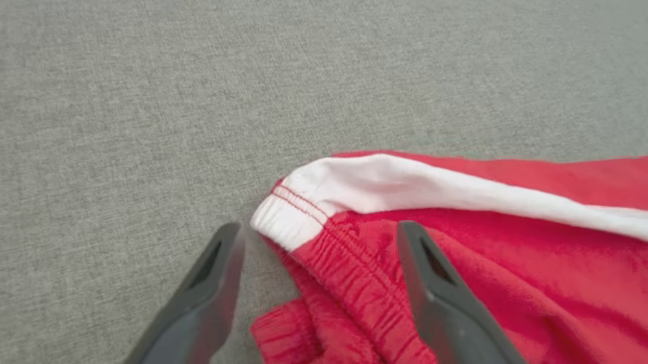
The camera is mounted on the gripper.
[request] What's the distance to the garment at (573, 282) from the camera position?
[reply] Somewhere near 14.1 cm.
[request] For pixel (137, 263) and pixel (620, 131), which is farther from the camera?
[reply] Pixel (620, 131) is farther.
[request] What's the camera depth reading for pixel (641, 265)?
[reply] About 14.8 cm.
